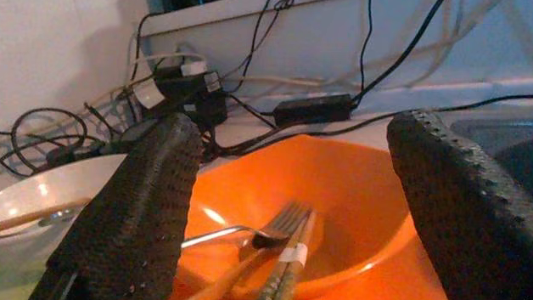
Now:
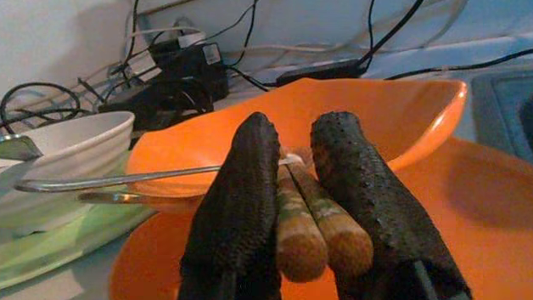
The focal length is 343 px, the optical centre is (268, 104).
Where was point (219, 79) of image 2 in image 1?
[219, 108]
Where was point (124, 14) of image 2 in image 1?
[127, 36]
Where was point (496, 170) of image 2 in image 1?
hidden
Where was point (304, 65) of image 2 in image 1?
[299, 95]
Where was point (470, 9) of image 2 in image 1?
[453, 57]
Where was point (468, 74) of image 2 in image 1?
[449, 117]
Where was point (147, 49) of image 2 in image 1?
[150, 77]
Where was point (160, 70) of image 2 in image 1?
[164, 98]
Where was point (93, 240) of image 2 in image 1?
hidden
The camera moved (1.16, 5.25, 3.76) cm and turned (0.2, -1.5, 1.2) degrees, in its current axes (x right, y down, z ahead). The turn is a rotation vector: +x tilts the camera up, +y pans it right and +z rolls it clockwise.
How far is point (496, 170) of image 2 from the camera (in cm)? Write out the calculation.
Same point in image 1: hidden, so can't triangulate
Estimated depth ≈ 19.0 cm
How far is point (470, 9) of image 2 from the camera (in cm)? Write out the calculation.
Same point in image 1: (453, 57)
Lens distortion: small
With the camera's turn undone = (453, 57) rotated by (-0.2, 1.5, -1.2) degrees = (464, 54)
Shift in y = 54 - 9 = 45 px
Pixels from centre = 54 - 104 = -50 px
Depth = (focal length * move down - pixels from centre * move ahead) / shift = (343 * 5.25 - (-50) * 3.76) / 45 = (1800.75 - (-188)) / 45 = 1988.75 / 45 = 44.2 cm
